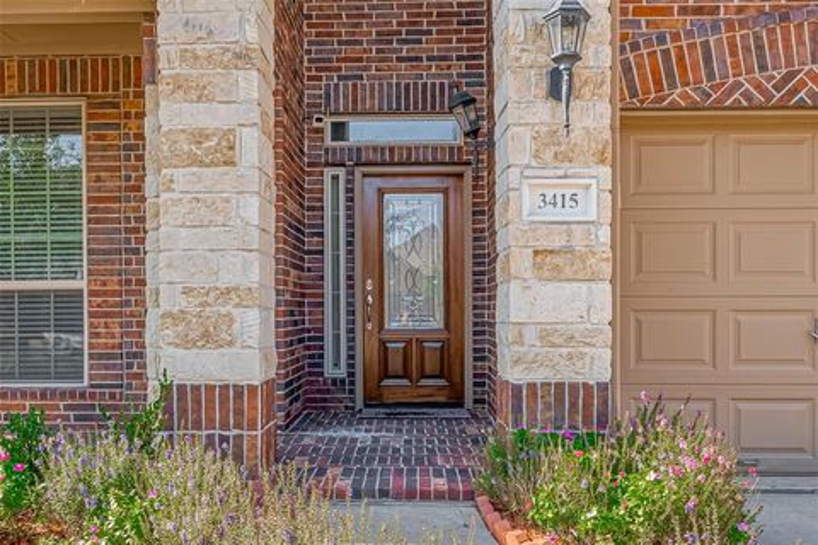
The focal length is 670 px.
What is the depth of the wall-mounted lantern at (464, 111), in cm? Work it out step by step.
Opposite edges: (452, 86), (479, 133)
Actual size ≈ 37.2 cm
Apparent size = √((479 − 452)² + (133 − 86)²) = 54 px
Depth = focal length × actual size ÷ apparent size = 670 × 37.2 ÷ 54 = 461.6 cm
